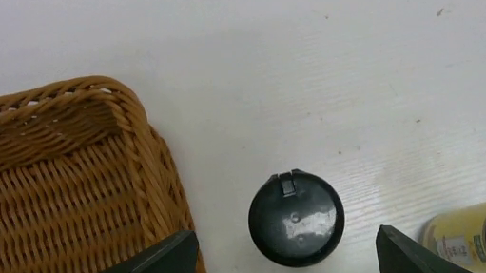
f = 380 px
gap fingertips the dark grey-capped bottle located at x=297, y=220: 0.011m
